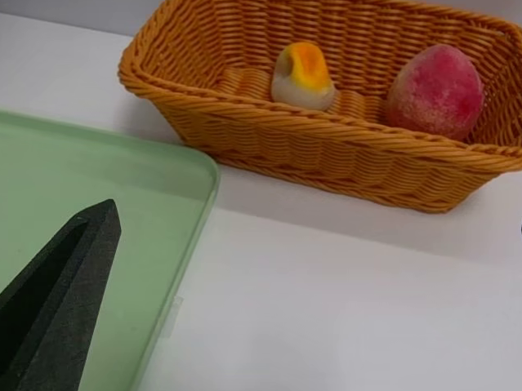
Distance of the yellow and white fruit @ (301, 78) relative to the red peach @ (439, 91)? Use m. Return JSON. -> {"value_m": 0.109}
